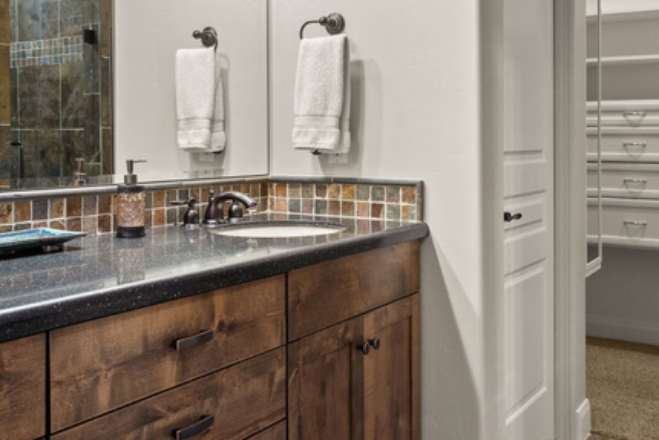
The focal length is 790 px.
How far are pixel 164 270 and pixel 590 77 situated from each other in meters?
2.78

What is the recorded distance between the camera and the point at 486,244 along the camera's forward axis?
90.5 inches

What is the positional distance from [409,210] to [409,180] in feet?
0.30

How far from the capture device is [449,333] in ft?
7.70

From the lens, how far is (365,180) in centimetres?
242

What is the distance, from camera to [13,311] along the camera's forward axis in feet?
3.61

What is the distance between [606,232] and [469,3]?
253 centimetres

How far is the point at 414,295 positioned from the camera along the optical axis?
234 centimetres

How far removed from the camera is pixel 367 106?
2399 mm

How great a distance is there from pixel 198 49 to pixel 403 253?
89 centimetres

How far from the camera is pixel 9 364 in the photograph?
1.11m

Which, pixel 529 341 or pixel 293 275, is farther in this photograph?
pixel 529 341

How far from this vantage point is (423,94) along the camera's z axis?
2.30 meters

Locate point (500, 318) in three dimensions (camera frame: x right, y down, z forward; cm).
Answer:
(49, 28, 240)

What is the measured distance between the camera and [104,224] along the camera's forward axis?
2.09 meters

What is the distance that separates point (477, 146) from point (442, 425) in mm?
813

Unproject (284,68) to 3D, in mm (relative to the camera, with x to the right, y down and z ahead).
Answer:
(-152, -499, 2540)

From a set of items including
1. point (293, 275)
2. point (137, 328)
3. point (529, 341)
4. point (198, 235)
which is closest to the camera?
point (137, 328)

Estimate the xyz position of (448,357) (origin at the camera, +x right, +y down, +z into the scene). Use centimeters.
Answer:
(33, 39, 236)

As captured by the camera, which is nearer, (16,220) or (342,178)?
(16,220)

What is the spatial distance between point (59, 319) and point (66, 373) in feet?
0.29

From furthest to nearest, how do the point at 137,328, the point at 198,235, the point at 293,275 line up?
the point at 198,235 → the point at 293,275 → the point at 137,328

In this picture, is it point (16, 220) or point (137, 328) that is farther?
point (16, 220)
